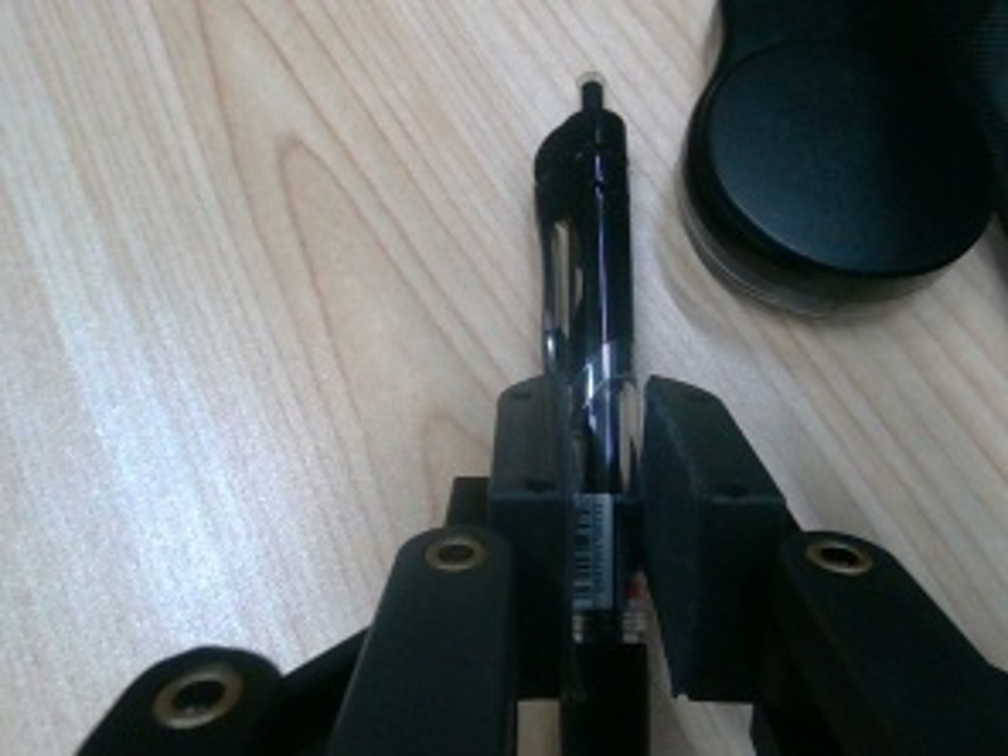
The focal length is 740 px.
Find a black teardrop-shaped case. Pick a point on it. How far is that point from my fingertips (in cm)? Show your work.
Where the fingertips would meet: pixel (588, 451), depth ≈ 11.2 cm
Black teardrop-shaped case: pixel (836, 161), depth ≈ 11.9 cm
Ahead = object depth - fingertip depth = 11.9 - 11.2 = 0.7 cm
Right of the fingertips ≈ 4.0 cm
Down from the fingertips ≈ -4.6 cm
Total distance = √(ahead² + right² + down²) = √(0.7² + 4.0² + (-4.6)²) = 6.1 cm
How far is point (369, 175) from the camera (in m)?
0.131
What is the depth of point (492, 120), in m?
0.137
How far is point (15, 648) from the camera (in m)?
0.102
